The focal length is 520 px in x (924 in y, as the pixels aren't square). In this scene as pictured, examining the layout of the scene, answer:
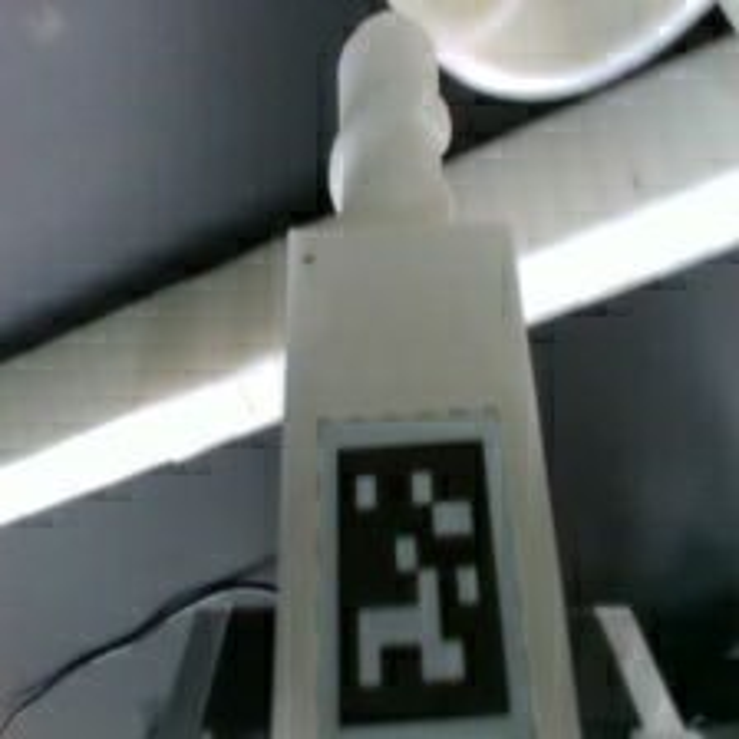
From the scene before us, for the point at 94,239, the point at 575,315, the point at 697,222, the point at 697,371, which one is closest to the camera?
the point at 697,222

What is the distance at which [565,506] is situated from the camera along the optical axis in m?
0.305

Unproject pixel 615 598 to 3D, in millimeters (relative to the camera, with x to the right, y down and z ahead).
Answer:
(175, 96, 381)

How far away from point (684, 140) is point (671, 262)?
0.069ft

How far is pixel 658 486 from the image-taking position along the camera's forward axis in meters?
0.300

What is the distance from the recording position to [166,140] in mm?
164

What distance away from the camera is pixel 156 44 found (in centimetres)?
14.9

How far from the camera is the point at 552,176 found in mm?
161

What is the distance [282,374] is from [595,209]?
0.102m

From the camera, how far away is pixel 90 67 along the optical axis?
0.495 ft

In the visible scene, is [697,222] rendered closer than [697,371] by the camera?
Yes

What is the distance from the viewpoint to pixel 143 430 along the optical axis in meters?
0.184

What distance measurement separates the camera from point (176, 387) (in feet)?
0.585

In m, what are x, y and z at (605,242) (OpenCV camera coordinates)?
(0.068, -0.020, 0.154)

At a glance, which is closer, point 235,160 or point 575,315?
point 235,160

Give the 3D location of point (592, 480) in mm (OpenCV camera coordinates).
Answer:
(121, 37, 292)

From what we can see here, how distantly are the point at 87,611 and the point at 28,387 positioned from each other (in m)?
0.162

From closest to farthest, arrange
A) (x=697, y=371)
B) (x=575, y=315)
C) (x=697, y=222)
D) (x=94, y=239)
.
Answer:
(x=697, y=222)
(x=94, y=239)
(x=575, y=315)
(x=697, y=371)

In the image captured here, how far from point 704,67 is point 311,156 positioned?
0.400 ft

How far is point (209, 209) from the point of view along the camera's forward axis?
0.587 feet

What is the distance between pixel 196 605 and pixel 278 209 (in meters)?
0.209

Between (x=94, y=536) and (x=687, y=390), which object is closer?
(x=687, y=390)

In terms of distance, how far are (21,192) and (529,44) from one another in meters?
0.159
